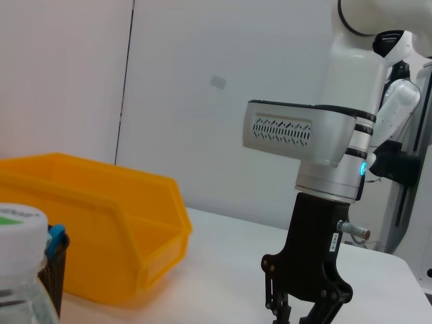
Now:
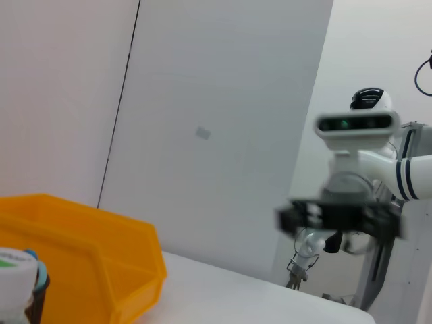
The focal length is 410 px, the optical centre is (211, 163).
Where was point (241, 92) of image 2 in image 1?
[258, 34]
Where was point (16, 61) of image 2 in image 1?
[14, 10]
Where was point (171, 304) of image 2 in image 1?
[197, 258]
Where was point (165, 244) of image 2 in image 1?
[186, 200]
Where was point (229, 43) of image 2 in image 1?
out of view
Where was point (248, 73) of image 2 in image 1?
[264, 11]
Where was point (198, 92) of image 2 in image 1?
[210, 37]
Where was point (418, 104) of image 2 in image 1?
out of view
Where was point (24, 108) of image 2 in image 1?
[28, 62]
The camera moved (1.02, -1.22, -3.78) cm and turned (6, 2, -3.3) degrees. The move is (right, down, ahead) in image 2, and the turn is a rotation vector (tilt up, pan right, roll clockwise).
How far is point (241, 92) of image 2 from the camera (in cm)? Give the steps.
In image 1: (258, 34)
Lens distortion: small
Without the rotation = (258, 34) rotated by (-6, -2, 3.3) degrees = (248, 83)
Shift in y = 83 - 92 = -9 px, too small to triangulate
Depth ≈ 84.9 cm
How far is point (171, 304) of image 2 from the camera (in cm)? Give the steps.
In image 1: (197, 258)
Lens distortion: small
Without the rotation = (197, 258) rotated by (-6, -2, 3.3) degrees = (175, 303)
Shift in x = 175 - 171 = 4 px, too small to triangulate
Depth ≈ 61.1 cm
